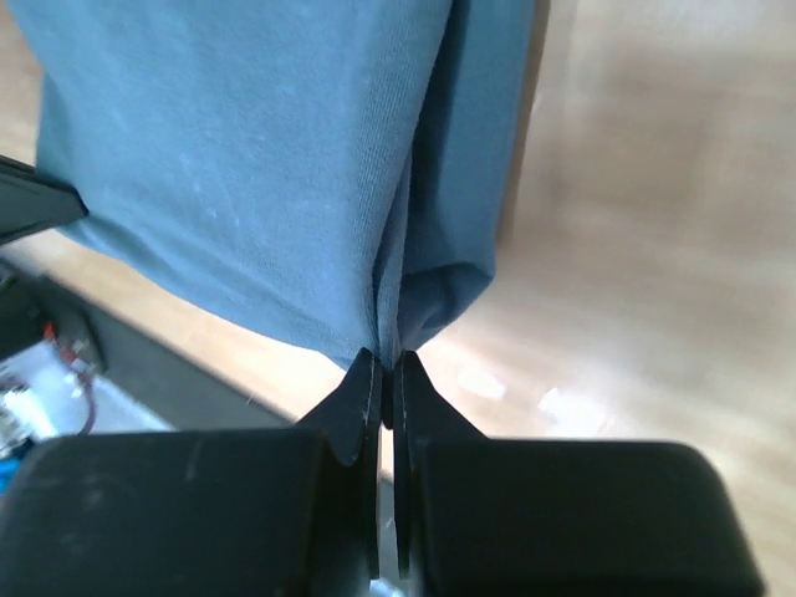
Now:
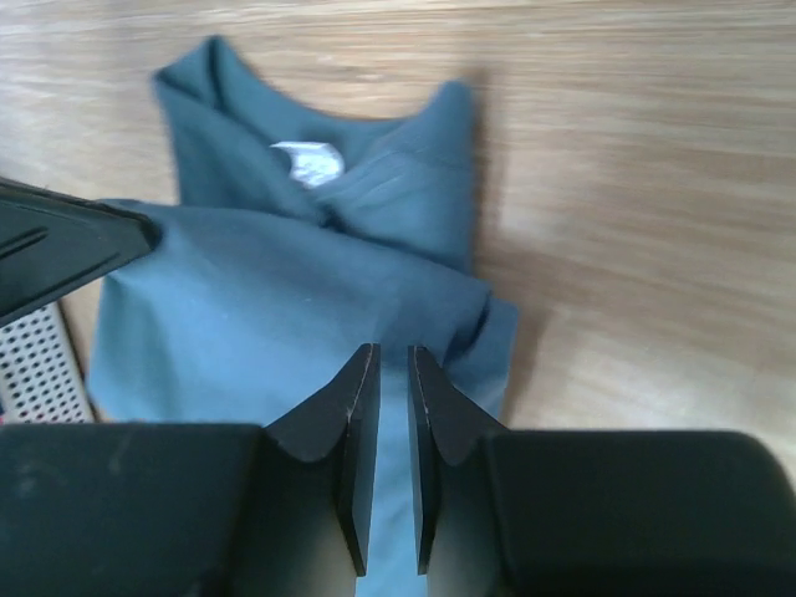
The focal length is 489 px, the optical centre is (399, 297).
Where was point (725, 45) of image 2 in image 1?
out of view
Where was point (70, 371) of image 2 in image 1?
out of view
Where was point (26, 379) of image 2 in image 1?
out of view
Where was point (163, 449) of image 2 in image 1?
on the gripper
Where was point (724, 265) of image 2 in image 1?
out of view
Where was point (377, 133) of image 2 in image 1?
out of view
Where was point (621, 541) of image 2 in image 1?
on the gripper
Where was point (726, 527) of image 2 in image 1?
on the gripper
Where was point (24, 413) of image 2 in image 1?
out of view
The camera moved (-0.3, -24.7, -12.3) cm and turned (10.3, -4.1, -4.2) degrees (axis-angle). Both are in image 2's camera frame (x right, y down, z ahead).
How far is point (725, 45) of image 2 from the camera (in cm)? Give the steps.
Same point in image 1: out of view, so can't triangulate
Depth ≈ 10.9 cm
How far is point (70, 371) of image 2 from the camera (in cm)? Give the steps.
Same point in image 1: out of view, so can't triangulate
Depth ≈ 53.8 cm
